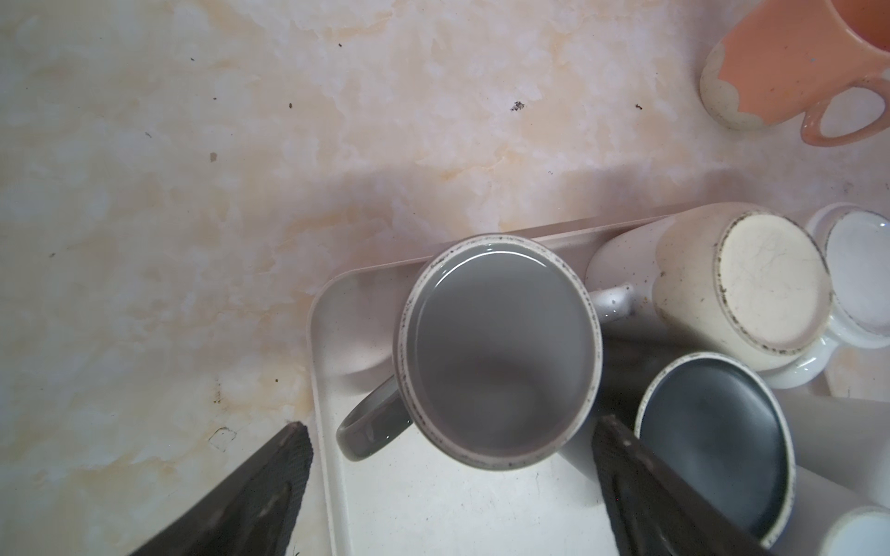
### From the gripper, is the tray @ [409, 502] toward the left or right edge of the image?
left

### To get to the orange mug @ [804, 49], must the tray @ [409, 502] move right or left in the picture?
right

